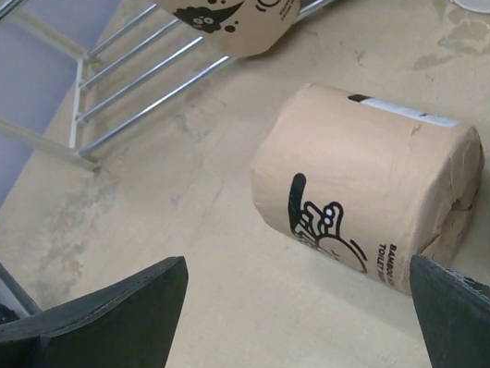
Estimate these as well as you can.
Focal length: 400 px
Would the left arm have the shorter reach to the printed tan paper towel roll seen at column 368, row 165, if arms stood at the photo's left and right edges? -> no
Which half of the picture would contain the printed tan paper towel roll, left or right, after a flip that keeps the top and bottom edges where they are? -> left
